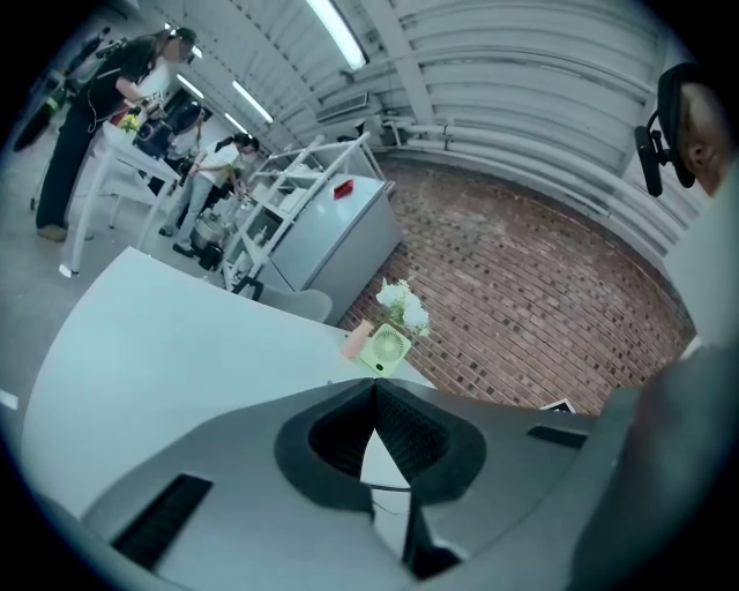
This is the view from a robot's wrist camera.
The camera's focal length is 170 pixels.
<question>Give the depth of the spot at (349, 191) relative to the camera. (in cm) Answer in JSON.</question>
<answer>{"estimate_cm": 107.9}</answer>
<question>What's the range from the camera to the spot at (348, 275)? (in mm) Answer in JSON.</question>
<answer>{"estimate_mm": 1247}</answer>
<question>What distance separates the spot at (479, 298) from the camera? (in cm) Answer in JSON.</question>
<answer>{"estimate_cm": 112.1}</answer>
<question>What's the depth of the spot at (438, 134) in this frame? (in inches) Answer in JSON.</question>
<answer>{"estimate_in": 55.9}</answer>
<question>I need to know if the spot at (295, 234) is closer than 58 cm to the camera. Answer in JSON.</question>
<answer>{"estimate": false}</answer>
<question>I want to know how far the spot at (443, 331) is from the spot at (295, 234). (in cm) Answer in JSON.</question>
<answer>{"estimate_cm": 129.3}</answer>
